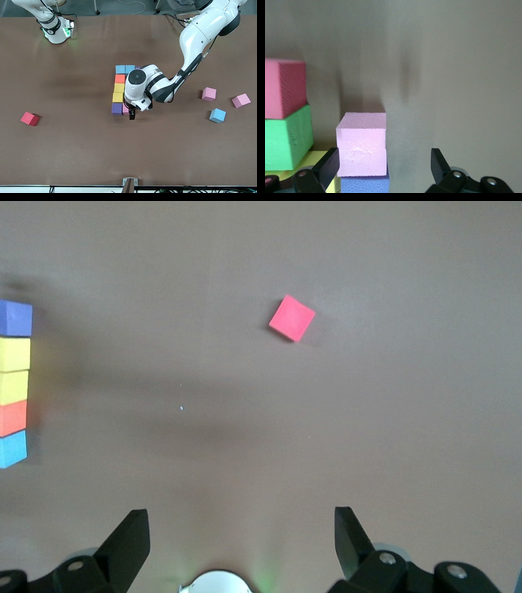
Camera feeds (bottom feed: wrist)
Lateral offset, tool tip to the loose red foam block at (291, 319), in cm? 6.5 cm to the right.
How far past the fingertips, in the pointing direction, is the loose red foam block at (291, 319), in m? 0.411 m.
